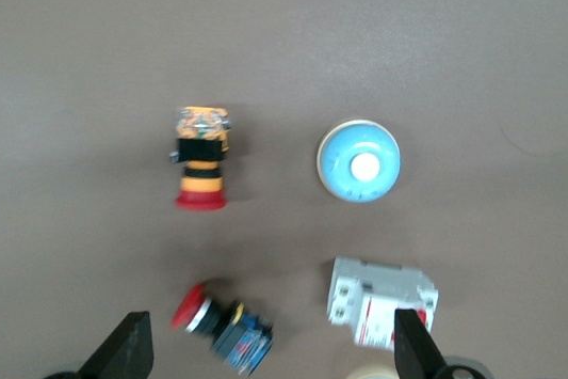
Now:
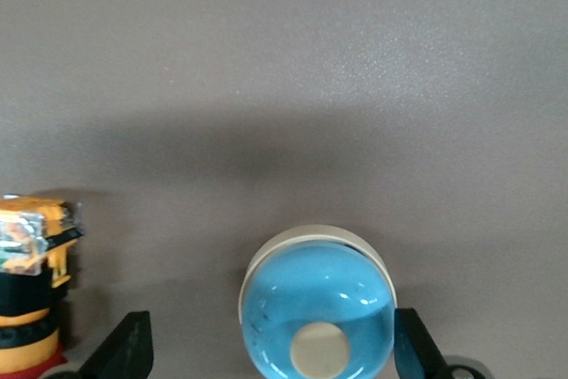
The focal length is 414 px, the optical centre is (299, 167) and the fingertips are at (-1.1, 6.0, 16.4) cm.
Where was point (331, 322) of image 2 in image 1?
[369, 153]
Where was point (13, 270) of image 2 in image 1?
[208, 138]
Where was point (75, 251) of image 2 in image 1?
[226, 137]
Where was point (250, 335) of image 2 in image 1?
[329, 167]
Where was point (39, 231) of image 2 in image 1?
[220, 118]
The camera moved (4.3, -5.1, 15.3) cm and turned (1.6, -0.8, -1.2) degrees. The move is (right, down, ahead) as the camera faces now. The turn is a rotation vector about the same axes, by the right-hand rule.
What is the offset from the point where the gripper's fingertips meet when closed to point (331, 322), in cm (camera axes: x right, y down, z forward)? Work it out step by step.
In image 1: (369, 153)
Lens distortion: small
Without the rotation = (369, 153) rotated by (-1.6, 0.8, 1.2) degrees = (375, 166)
Disparity in y = 166 - 322 = -156 px
Pixels from centre = 166 - 167 = -1 px
Depth = (focal length * move down - pixels from centre * move ahead) / disparity = (414 * (-5.1) - (-1) * 15.3) / (-156) = (-2111.4 - (-15.3)) / (-156) = -2096.1 / (-156) = 13.4 cm
Right of the camera = (x - centre x) * depth / focal length = (331 - 299) * 13.4 / 414 = 1.0 cm
Down from the camera = (y - centre y) * depth / focal length = (322 - 167) * 13.4 / 414 = 5.0 cm
Offset = (right, down, depth) - fingertips = (1.0, 5.0, 13.4) - (-1.1, 6.0, 16.4) = (2.1, -1.0, -3.0) cm
Would closing now pinch that exact spot? maybe
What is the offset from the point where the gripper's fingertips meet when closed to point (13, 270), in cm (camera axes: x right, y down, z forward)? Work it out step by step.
In image 1: (208, 138)
Lens distortion: small
Without the rotation = (208, 138) rotated by (-1.6, 0.8, 1.2) degrees = (215, 148)
Disparity in x = 215 - 13 = 202 px
Pixels from centre = 215 - 299 = -84 px
Depth = (focal length * move right - pixels from centre * move ahead) / disparity = (414 * 4.3 - (-84) * 15.3) / 202 = (1780.2 - (-1285.2)) / 202 = 3065.4 / 202 = 15.2 cm
Right of the camera: about -10.7 cm
Down from the camera: about 3.8 cm
Offset = (right, down, depth) - fingertips = (-10.7, 3.8, 15.2) - (-1.1, 6.0, 16.4) = (-9.6, -2.2, -1.2) cm
Would closing now pinch that exact spot? no
